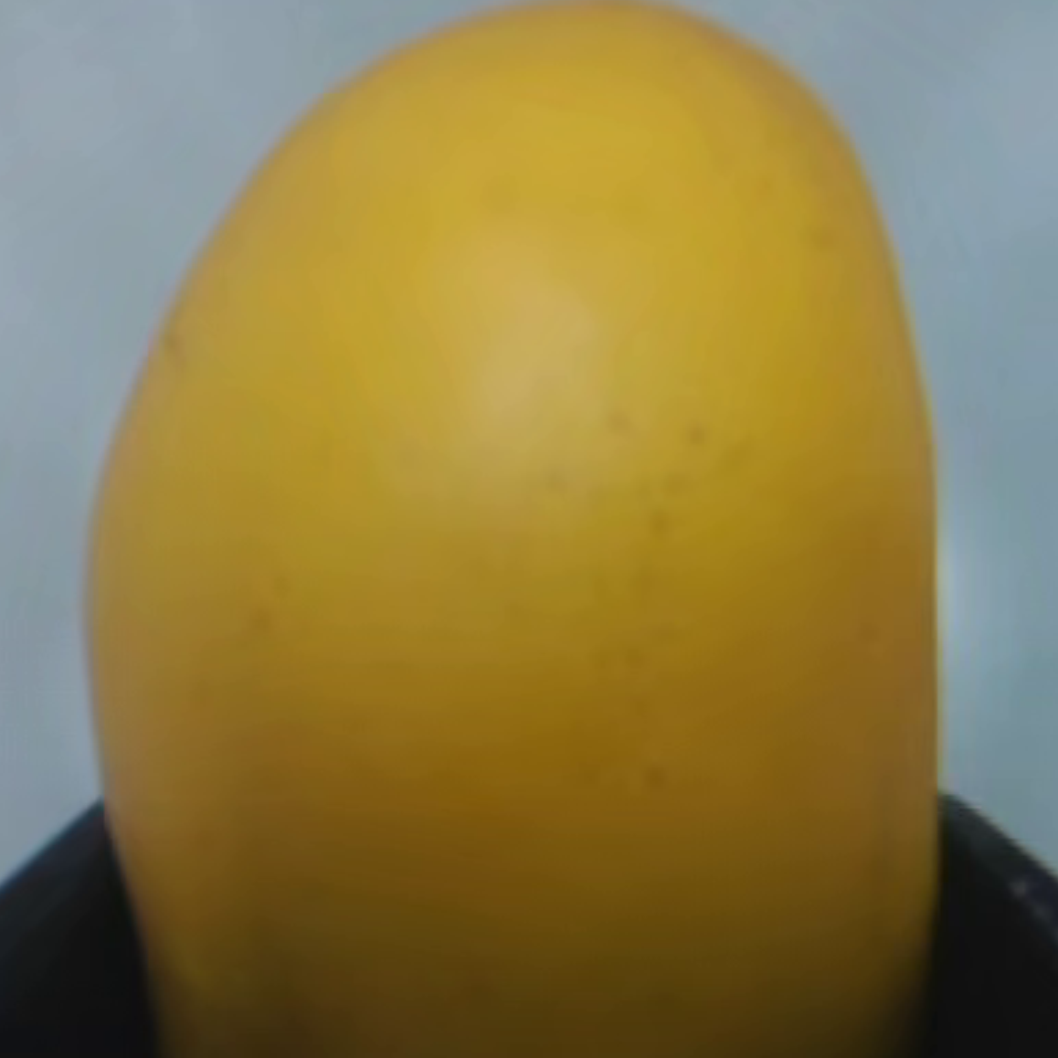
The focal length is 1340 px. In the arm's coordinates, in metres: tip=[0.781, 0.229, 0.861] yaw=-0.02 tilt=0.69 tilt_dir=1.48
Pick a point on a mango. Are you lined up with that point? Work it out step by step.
Mango: pixel (511, 631)
Spot straight below the gripper: (536, 895)
Error right in the picture ≈ -0.005 m
Error up in the picture ≈ 0.012 m
Picture right, in the arm's axes = (cos(yaw), sin(yaw)) = (cos(-0.02), sin(-0.02)) = (1.000, -0.020)
Picture up, in the arm's axes = (-sin(yaw), cos(yaw)) = (0.020, 1.000)
Move = error right * picture right + error up * picture up = -0.005 * (1.000, -0.020) + 0.012 * (0.020, 1.000) = (-0.005, 0.012) m
New position = tip + move = (0.781, 0.229) + (-0.005, 0.012) = (0.776, 0.241) m
Distance to move = sqrt((-0.005)^2 + 0.012^2) = 0.013 m
Lined up (within 0.02 m)? 0.013 < 0.02, so yes
